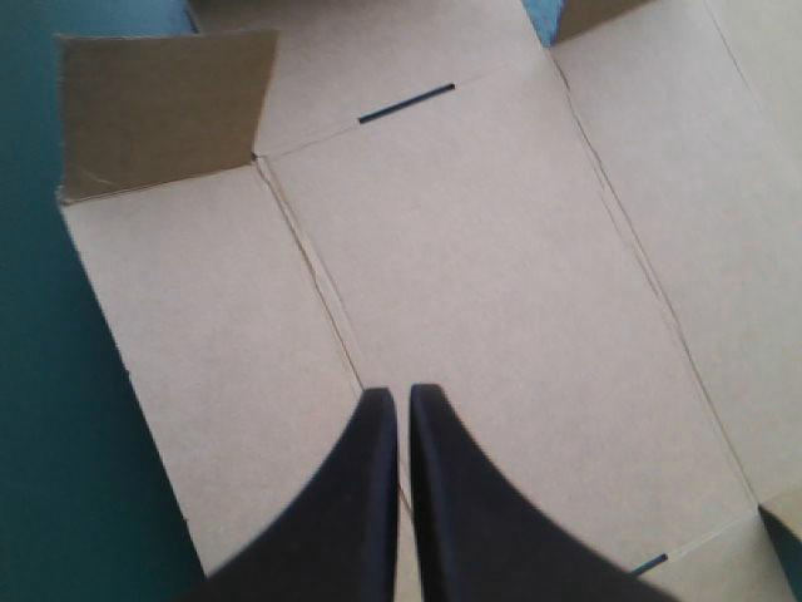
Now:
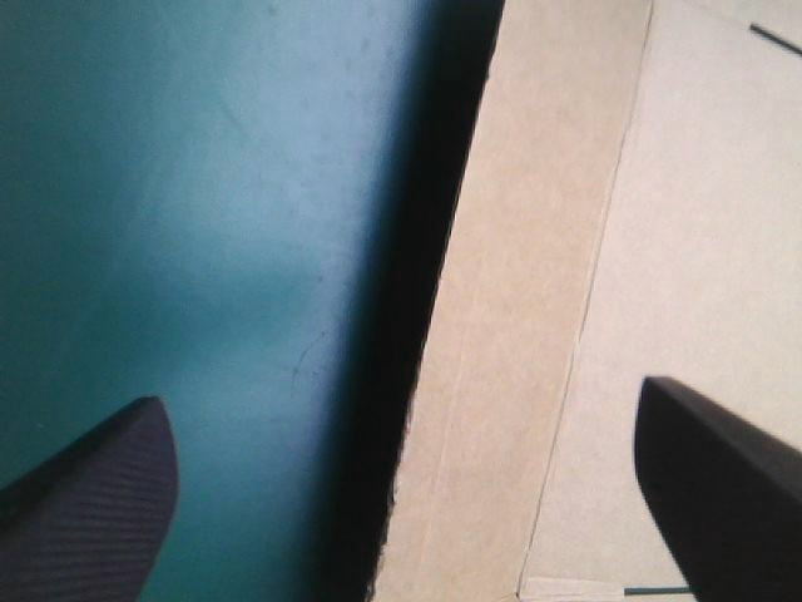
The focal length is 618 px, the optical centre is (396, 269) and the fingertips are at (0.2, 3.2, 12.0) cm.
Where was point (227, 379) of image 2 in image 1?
out of view
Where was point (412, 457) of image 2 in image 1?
out of view
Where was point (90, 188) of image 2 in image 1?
out of view
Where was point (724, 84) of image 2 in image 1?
[371, 177]
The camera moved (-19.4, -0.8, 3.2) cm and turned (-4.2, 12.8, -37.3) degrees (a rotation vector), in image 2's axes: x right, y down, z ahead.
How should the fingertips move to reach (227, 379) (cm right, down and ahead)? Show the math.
Match in image 1: out of view, so can't triangulate
Depth ≈ 21.6 cm
Right of the camera = (x - centre x) · depth / focal length = (227 - 396) · 21.6 / 618 = -5.9 cm
Down from the camera = (y - centre y) · depth / focal length = (379 - 269) · 21.6 / 618 = 3.8 cm
From the fingertips = (right, down, depth) - fingertips = (-5.9, 3.8, 21.6) - (0.2, 3.2, 12.0) = (-6.1, 0.6, 9.6) cm
Would the fingertips close on that exact spot? no
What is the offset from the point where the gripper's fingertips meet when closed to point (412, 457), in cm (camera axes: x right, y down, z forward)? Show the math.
Match in image 1: out of view, so can't triangulate
Depth ≈ 21.0 cm
Right of the camera = (x - centre x) · depth / focal length = (412 - 396) · 21.0 / 618 = 0.5 cm
Down from the camera = (y - centre y) · depth / focal length = (457 - 269) · 21.0 / 618 = 6.4 cm
From the fingertips = (right, down, depth) - fingertips = (0.5, 6.4, 21.0) - (0.2, 3.2, 12.0) = (0.3, 3.2, 9.0) cm
Would the fingertips close on that exact spot? no
